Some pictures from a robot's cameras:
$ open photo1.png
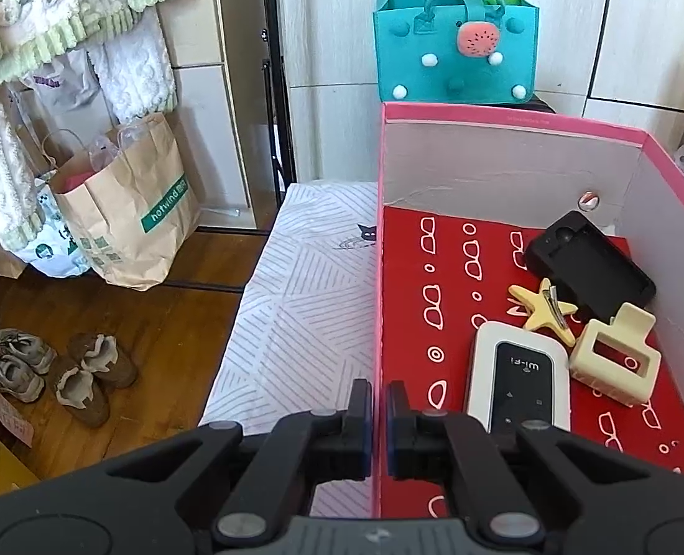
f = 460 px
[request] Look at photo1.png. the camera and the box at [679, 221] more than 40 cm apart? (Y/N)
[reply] N.
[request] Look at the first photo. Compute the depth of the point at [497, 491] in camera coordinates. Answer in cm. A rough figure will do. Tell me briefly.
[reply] About 6 cm from the camera.
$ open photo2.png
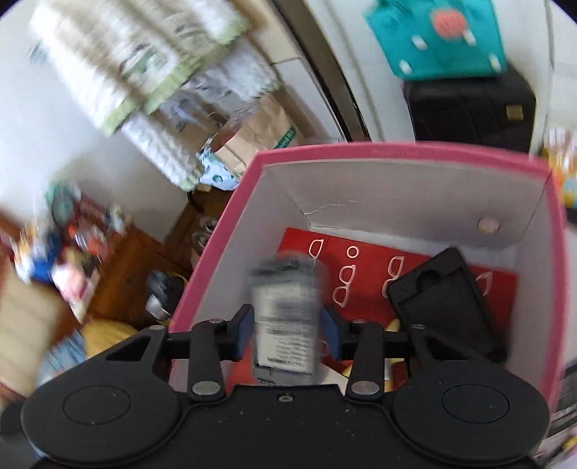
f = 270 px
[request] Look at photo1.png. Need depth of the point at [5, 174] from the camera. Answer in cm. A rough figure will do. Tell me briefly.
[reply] I'd say 65 cm.
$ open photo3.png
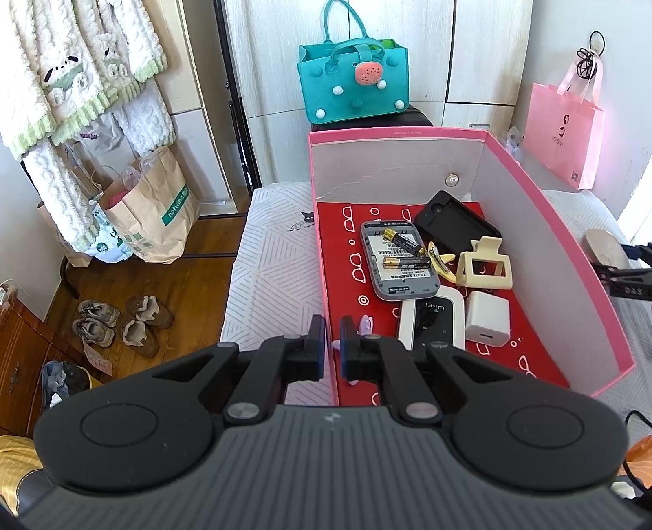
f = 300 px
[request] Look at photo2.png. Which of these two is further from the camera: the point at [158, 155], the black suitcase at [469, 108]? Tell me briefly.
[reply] The point at [158, 155].
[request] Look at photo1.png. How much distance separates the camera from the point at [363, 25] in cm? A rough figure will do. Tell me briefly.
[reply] I'd estimate 88 cm.
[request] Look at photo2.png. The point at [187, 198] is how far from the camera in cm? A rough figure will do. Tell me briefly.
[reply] About 151 cm from the camera.
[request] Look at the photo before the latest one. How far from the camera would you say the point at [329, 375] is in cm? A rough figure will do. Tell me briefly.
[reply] That's 17 cm.
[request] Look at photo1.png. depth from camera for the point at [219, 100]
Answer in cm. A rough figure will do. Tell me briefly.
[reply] 112 cm, roughly.
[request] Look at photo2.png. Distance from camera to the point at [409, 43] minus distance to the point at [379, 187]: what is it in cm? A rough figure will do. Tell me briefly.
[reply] The point at [409, 43] is 24 cm farther back.
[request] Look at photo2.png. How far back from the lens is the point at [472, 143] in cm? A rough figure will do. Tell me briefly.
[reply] The depth is 55 cm.
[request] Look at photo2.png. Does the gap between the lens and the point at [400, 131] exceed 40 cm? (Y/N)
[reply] Y.
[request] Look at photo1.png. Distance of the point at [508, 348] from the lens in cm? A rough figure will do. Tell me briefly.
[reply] Depth: 25 cm.
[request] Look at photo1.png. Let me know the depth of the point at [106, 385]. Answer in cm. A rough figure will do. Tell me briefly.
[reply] The depth is 106 cm.
